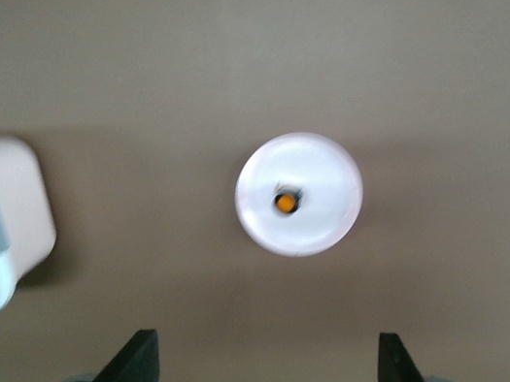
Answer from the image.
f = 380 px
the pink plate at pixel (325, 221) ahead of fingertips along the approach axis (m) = 0.43
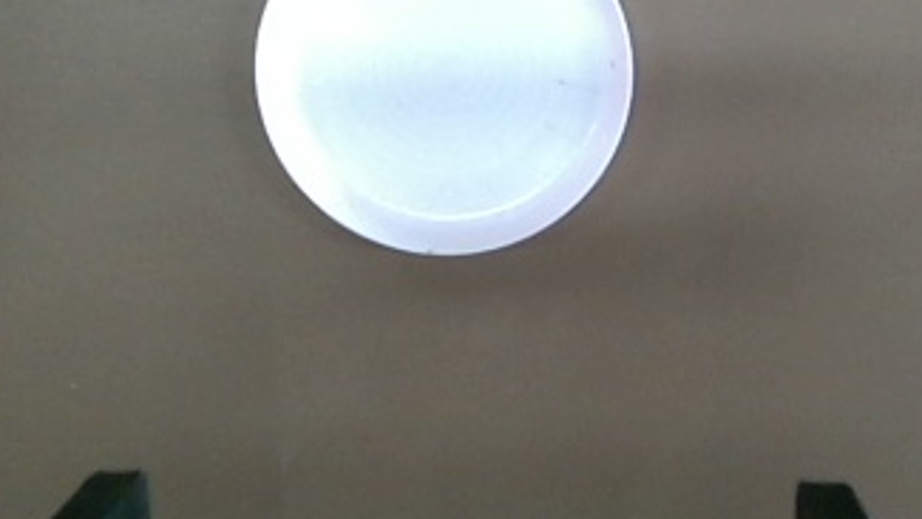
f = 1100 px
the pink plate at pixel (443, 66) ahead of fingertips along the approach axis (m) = 0.40
